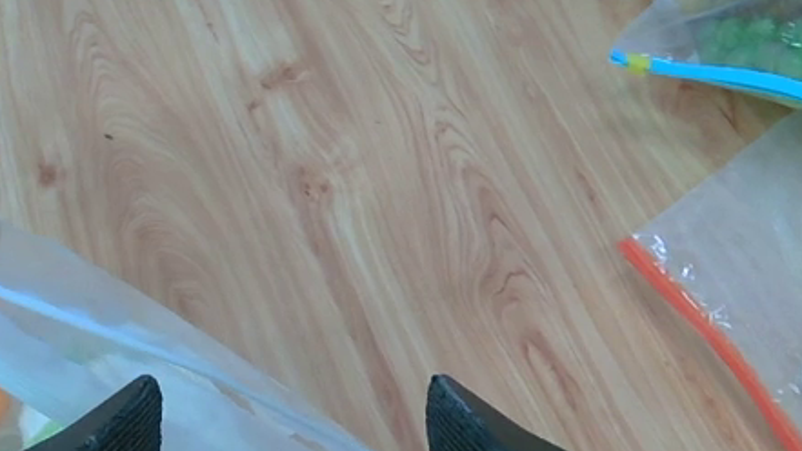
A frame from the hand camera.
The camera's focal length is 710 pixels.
Going by the picture, should the red-strip bag near (744,351) be shifted left or right to make it less off-centre?
Left

Which thirds line would the red-strip bag near (744,351) have to cross the centre of the frame to reach: left or right?
Left

If the hand sits mid-frame, which side of it, left or right, has less room to spare because of the blue-strip bag near (771,62)?
Right

